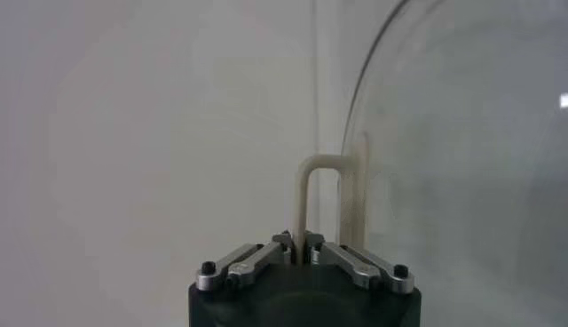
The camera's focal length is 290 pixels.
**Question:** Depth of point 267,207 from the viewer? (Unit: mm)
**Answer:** 570 millimeters

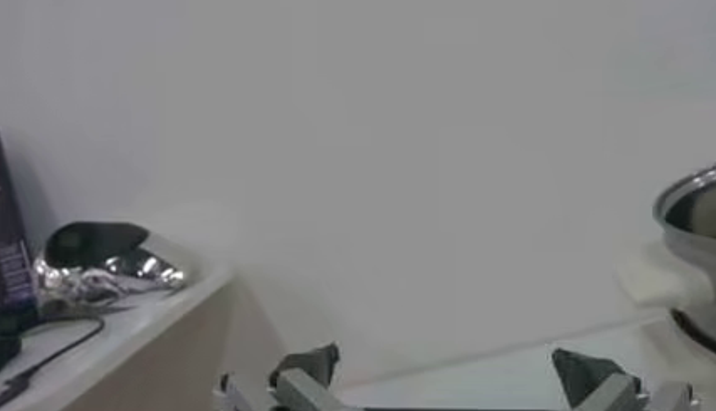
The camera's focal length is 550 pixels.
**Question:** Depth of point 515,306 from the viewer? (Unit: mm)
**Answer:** 691 millimeters

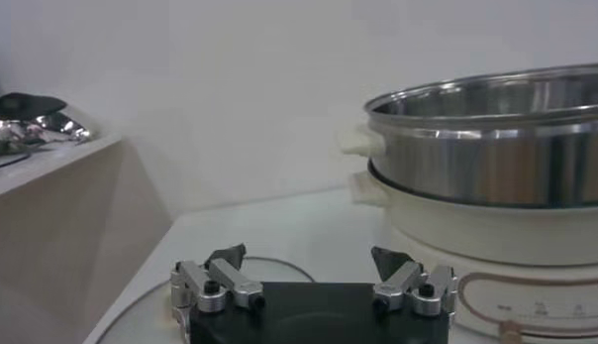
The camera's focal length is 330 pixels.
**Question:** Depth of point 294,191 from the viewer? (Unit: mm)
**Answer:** 741 millimeters

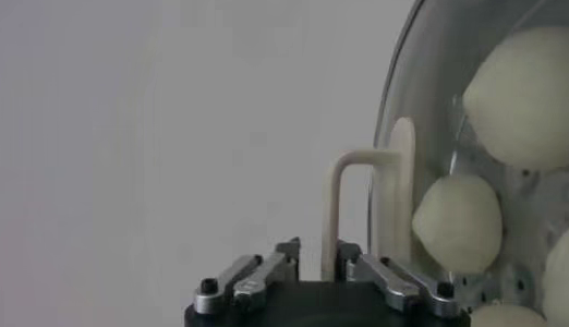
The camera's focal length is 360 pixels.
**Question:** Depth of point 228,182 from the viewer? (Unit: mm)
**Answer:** 523 millimeters

